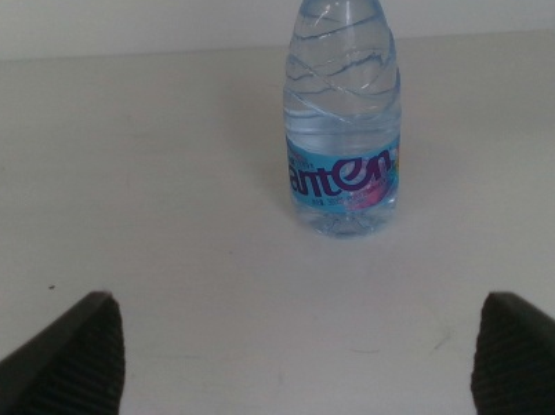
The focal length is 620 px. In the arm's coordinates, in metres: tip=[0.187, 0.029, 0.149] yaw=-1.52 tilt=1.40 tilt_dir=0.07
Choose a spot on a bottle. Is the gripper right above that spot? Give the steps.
Bottle: pixel (343, 91)
Going straight down, the gripper lands: below the image
Offset right in the image: about 0.026 m
Offset up in the image: about 0.204 m
Image right, in the arm's axes = (cos(yaw), sin(yaw)) = (cos(-1.52), sin(-1.52)) = (0.051, -0.999)
Image up, in the arm's axes = (-sin(yaw), cos(yaw)) = (0.999, 0.051)
Move = offset right * image right + offset up * image up = 0.026 * (0.051, -0.999) + 0.204 * (0.999, 0.051) = (0.205, -0.016) m
New position = tip + move = (0.187, 0.029) + (0.205, -0.016) = (0.392, 0.013) m
Length of the move = sqrt(0.205^2 + (-0.016)^2) = 0.206 m
Lined up (within 0.02 m)? 0.206 >= 0.02, so no
